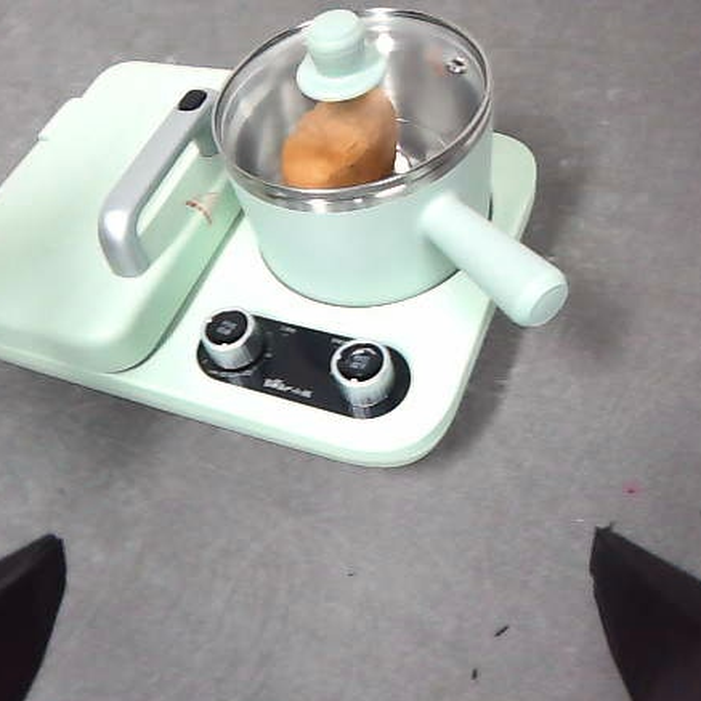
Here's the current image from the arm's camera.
From the wrist camera, does the lid show up left or right of the gripper? Format: JSON Answer: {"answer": "right"}
The orange-brown potato — how much sideways and how much up or down to line up? I need it in inches. Format: JSON Count right and down as positive. Answer: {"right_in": 0.3, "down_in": -2.0}
Can you tell me the distance from the gripper's fingers to the pot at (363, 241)? I need it in inches. Format: JSON Answer: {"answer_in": 11.2}
From the fingertips, how far forward (along the gripper axis) is the orange-brown potato? I need it in inches. Format: JSON Answer: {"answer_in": 12.4}
How far does the arm still need to advance before the fingertips are even with the lid? I need it in inches. Format: JSON Answer: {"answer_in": 11.7}
